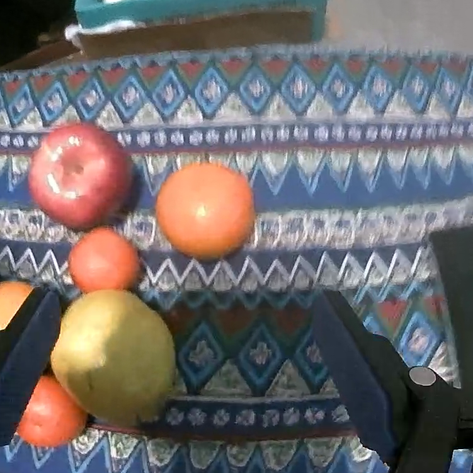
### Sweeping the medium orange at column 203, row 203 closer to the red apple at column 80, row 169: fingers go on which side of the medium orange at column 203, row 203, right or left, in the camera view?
right

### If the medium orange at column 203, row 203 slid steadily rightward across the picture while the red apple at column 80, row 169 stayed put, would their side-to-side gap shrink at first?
no

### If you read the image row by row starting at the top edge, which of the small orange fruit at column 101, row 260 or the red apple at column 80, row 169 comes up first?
the red apple

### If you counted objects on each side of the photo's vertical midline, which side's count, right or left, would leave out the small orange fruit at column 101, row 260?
right

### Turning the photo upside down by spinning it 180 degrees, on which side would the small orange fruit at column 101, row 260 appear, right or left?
right

